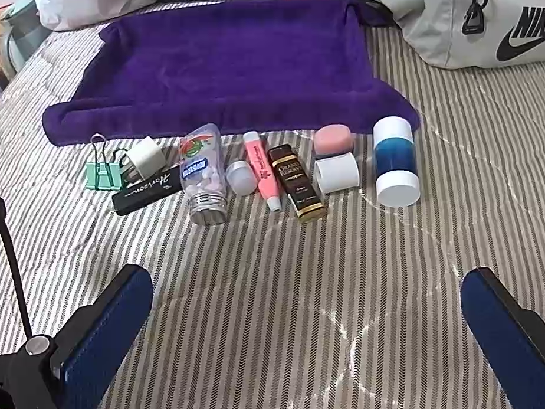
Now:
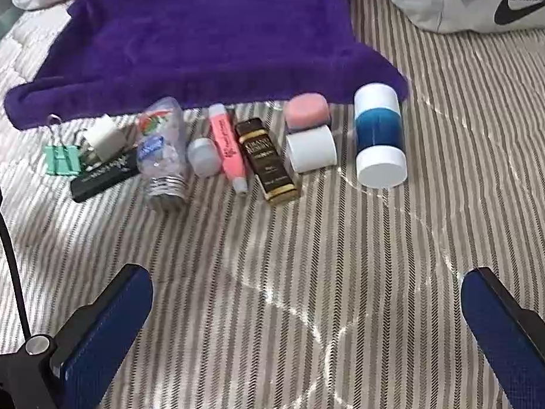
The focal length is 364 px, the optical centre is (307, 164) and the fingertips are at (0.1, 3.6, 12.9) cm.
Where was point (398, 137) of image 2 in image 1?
[412, 162]
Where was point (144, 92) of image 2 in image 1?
[181, 118]
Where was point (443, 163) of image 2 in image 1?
[450, 185]
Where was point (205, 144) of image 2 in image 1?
[242, 166]
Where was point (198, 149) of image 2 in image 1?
[236, 170]
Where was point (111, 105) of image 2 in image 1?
[149, 128]
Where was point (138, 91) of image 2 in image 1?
[175, 116]
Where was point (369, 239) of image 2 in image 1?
[387, 251]
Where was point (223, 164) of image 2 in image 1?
[258, 185]
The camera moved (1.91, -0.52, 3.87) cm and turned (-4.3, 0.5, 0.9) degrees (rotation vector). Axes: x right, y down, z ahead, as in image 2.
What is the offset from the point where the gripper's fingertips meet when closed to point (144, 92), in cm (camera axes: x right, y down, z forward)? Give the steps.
Same point in image 1: (181, 118)
Lens distortion: too large to triangulate
Estimated depth: about 29.1 cm
Right of the camera: about -14.2 cm
Down from the camera: about -6.2 cm
Offset = (right, down, depth) - fingertips = (-14.2, -6.2, 29.1) - (0.1, 3.6, 12.9) = (-14.3, -9.8, 16.2) cm
Between the fingers? no
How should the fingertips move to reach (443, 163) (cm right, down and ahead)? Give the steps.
Same point in image 1: (450, 185)
Lens distortion: small
With the camera's turn undone = (450, 185) rotated by (4.3, -0.5, -0.9) degrees = (446, 155)
Disparity in y = 155 - 163 = -8 px, too small to triangulate
Estimated depth: about 27.7 cm
Right of the camera: about 10.9 cm
Down from the camera: about -0.1 cm
Offset = (right, down, depth) - fingertips = (10.9, -0.1, 27.7) - (0.1, 3.6, 12.9) = (10.8, -3.7, 14.8) cm
Between the fingers? no
